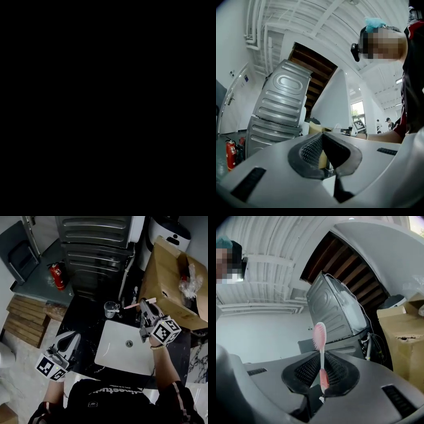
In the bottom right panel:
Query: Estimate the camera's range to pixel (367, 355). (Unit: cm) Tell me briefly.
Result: Maybe 32.3 cm.
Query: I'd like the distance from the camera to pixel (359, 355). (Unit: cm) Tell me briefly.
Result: Looks like 35.8 cm.
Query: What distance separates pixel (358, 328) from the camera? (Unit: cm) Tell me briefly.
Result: 43.9 cm from the camera.
